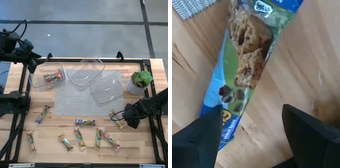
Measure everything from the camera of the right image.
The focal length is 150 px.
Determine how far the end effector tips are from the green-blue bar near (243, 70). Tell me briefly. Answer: Right now, the green-blue bar near (243, 70) is 3.2 cm from the gripper tips.
